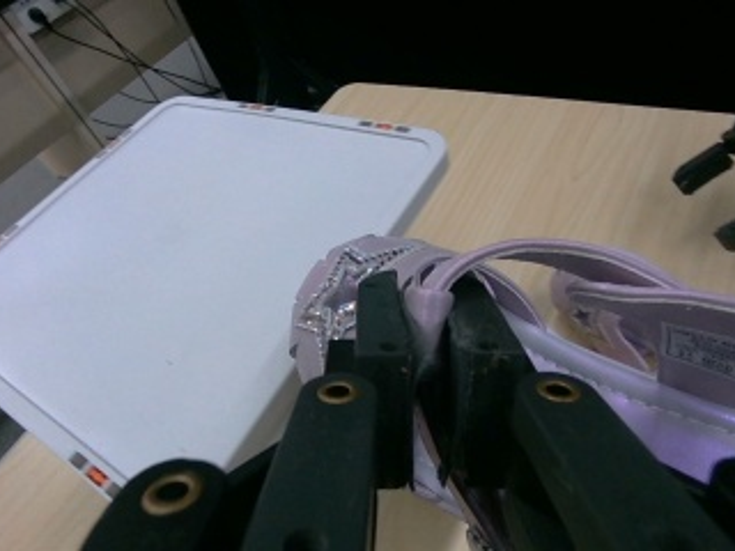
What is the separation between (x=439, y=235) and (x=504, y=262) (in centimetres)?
6.9

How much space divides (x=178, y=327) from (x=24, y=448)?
0.28 metres

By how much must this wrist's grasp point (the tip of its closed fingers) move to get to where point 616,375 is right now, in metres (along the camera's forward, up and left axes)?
(0.009, -0.017, -0.050)

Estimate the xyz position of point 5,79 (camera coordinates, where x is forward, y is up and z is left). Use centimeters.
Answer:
(140.6, 55.1, 101.2)

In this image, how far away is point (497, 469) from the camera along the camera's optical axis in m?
0.08

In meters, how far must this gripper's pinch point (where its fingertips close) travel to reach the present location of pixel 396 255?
0.04

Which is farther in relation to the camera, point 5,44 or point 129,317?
point 5,44

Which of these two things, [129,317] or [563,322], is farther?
[563,322]

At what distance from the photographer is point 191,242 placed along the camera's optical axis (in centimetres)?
28.7

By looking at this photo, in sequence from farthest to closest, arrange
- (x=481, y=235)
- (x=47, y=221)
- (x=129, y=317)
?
(x=481, y=235), (x=47, y=221), (x=129, y=317)

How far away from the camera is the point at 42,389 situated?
0.24 m

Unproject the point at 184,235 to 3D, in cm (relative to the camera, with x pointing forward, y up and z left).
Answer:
(29.3, 2.4, 10.6)

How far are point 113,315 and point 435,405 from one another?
226mm

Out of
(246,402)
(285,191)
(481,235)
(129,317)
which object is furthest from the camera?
(481,235)

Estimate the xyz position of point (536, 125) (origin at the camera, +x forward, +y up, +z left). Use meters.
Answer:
(0.539, 0.164, -0.185)

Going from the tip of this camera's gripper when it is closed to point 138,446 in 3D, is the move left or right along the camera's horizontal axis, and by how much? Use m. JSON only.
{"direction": "left", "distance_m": 0.106}

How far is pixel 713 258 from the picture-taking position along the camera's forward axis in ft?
1.26

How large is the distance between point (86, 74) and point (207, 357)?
1.67 metres

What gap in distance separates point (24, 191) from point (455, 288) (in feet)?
8.23

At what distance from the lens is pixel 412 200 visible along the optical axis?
26.1 centimetres

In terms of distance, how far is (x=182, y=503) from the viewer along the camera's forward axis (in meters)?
0.06

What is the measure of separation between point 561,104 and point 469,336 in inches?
21.54

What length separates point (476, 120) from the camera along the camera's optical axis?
1.872ft

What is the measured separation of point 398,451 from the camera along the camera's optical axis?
81mm

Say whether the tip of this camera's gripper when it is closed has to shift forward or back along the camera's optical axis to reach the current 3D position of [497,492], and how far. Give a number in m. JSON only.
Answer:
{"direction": "back", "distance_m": 0.032}

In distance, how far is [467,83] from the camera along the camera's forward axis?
1171mm

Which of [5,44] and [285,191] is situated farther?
[5,44]
